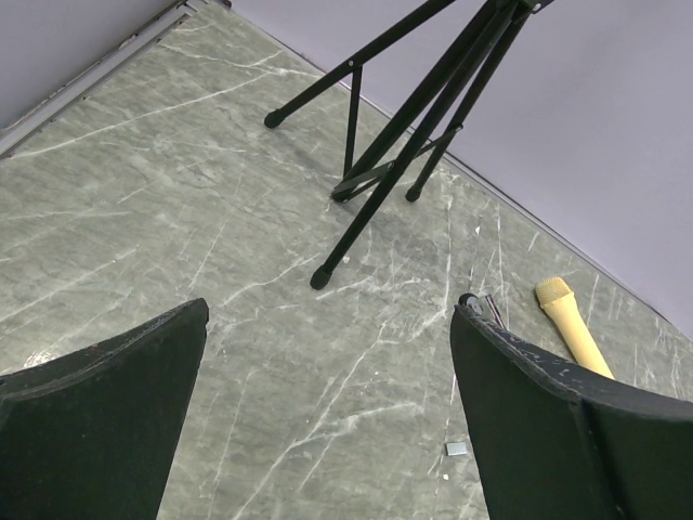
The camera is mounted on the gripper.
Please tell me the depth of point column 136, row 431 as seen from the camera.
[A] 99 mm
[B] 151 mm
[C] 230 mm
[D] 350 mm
A
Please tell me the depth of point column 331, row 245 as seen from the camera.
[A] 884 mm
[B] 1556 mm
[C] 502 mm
C
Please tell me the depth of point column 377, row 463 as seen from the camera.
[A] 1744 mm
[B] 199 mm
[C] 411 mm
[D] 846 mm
C
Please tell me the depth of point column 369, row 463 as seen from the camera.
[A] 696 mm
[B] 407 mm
B
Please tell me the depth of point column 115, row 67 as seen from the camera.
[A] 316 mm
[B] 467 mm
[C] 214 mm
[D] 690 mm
B
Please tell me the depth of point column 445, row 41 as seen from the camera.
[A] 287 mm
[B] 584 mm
B
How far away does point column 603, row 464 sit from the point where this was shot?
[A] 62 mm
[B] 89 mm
A
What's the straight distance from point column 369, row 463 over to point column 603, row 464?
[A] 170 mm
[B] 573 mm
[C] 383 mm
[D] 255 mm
C
